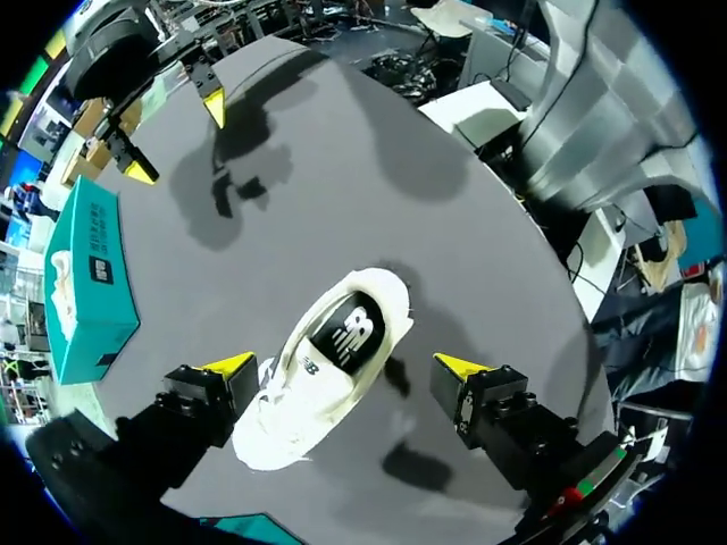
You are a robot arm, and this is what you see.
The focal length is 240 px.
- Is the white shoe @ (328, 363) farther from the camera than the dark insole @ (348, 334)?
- No.
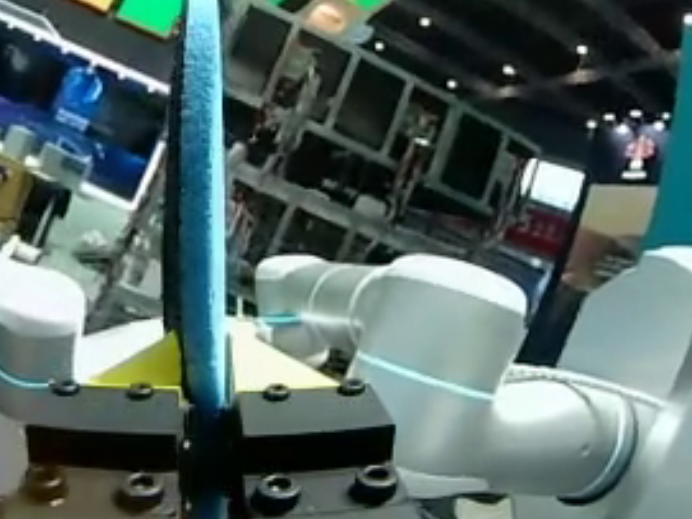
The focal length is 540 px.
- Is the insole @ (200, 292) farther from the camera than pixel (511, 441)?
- No.
